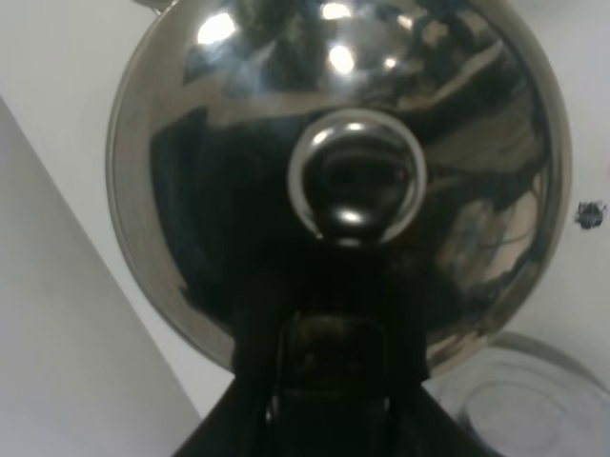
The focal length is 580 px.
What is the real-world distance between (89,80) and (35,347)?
160mm

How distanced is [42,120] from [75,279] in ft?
0.34

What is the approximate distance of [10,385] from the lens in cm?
32.9

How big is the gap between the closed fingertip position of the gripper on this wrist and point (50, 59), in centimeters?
27.9

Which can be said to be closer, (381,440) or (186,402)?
(381,440)

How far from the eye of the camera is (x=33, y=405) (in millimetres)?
335

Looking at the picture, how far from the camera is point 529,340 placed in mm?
238

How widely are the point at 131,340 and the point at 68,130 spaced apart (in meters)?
0.14

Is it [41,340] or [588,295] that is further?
[41,340]

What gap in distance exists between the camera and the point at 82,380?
36.2cm

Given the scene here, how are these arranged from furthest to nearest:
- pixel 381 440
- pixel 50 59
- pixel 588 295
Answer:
pixel 50 59 → pixel 588 295 → pixel 381 440

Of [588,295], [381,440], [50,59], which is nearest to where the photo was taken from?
[381,440]

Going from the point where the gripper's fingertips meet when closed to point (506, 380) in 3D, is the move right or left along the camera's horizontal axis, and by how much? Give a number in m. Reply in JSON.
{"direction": "right", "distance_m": 0.082}

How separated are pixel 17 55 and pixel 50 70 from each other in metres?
0.03

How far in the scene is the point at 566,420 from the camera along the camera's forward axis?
0.803 ft

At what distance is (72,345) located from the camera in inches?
14.37

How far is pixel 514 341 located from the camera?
0.797 feet

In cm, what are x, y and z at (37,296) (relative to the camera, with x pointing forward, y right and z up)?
(35.8, -16.7, -4.0)

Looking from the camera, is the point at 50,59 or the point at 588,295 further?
the point at 50,59

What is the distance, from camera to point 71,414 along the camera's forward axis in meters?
0.35

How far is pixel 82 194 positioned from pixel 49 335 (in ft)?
0.29

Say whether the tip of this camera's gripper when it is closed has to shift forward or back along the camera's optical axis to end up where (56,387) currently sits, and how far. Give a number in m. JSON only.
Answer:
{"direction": "forward", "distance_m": 0.225}

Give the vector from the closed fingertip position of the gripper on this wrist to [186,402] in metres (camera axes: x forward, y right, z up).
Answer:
(0.288, -0.091, -0.090)

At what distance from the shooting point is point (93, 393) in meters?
0.36

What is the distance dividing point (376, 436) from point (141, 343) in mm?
342

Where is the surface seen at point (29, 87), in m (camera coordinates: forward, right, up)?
(0.345, -0.166, 0.086)

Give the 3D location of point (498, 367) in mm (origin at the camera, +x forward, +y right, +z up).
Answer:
(254, 82, -59)
